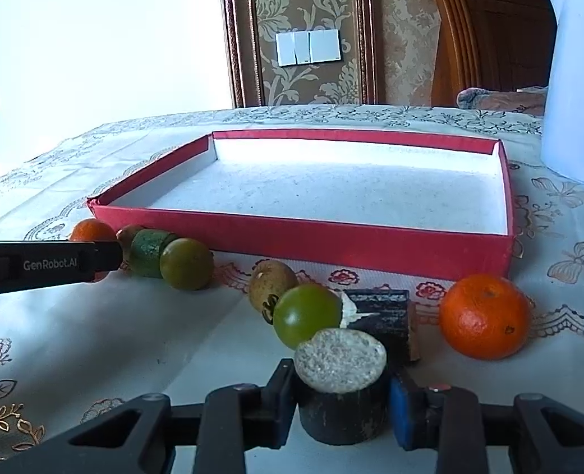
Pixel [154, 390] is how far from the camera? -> Roughly 18.5 centimeters
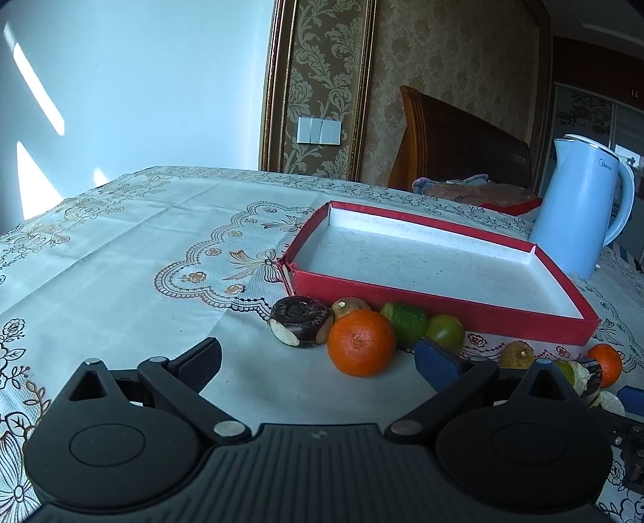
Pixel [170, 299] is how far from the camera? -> Roughly 23.4 centimeters
